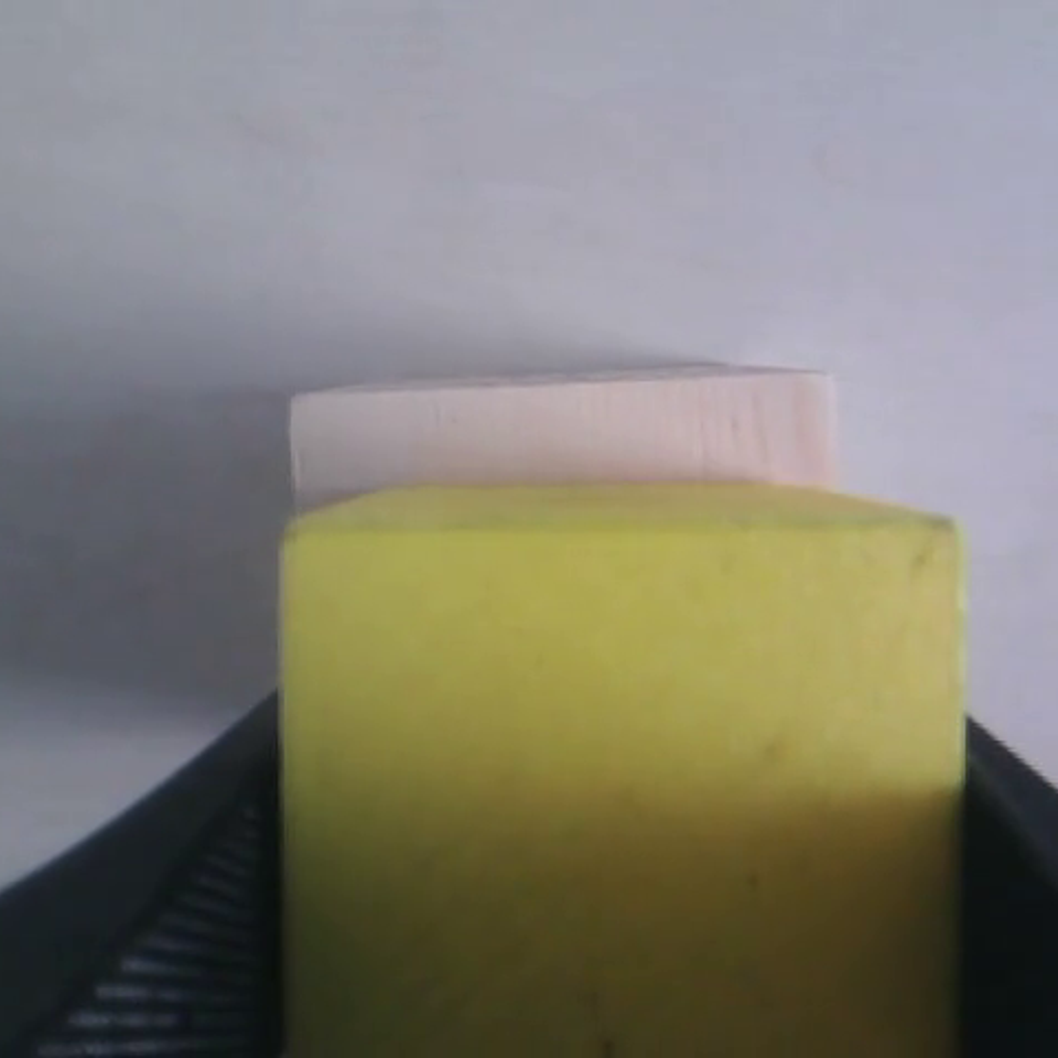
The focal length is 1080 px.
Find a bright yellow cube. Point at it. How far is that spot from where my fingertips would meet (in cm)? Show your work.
Where the fingertips would meet: pixel (630, 769), depth ≈ 12.0 cm
Bright yellow cube: pixel (622, 739), depth ≈ 9.9 cm
Forward = object depth − fingertip depth = 9.9 − 12.0 = -2.1 cm
Right of the fingertips ≈ -0.1 cm
Down from the fingertips ≈ -0.8 cm
Straight-line distance = √(forward² + right² + down²) = √((-2.1)² + (-0.1)² + (-0.8)²) = 2.2 cm
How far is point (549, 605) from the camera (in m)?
0.098
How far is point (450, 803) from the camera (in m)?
0.098
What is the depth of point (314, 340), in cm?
23.0
